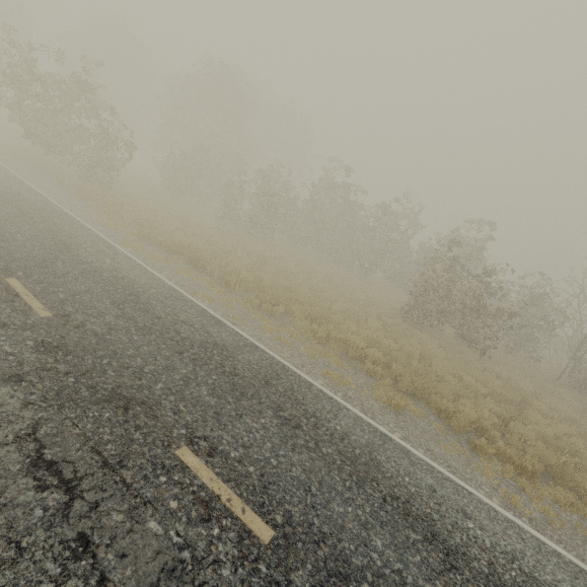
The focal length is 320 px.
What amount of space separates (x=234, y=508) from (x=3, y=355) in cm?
371

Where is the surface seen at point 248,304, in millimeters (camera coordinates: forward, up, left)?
(10011, -343, 1435)

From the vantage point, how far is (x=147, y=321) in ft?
21.5

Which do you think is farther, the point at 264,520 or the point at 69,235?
the point at 69,235

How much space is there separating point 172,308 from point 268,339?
262cm

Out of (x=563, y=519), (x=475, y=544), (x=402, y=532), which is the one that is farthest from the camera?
(x=563, y=519)

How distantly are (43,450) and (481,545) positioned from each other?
5827 millimetres

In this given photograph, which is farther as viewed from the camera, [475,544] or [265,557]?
[475,544]

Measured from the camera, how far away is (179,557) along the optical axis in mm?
2940

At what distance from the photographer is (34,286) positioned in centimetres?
609

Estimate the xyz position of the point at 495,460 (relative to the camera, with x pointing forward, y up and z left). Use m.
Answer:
(7.22, -3.81, -4.63)

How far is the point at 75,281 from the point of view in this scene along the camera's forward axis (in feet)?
22.6

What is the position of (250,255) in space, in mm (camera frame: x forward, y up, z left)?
(17485, 2133, 2398)

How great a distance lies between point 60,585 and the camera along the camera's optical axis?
2.48m

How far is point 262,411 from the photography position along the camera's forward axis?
5.33 metres

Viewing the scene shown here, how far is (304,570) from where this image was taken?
325 centimetres

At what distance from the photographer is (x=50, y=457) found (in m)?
3.33

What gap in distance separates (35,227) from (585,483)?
50.0 feet

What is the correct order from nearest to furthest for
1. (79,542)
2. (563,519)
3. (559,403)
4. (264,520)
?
(79,542), (264,520), (563,519), (559,403)

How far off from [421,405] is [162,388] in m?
6.75

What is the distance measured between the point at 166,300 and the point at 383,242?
18.7m

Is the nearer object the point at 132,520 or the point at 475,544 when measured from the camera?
the point at 132,520
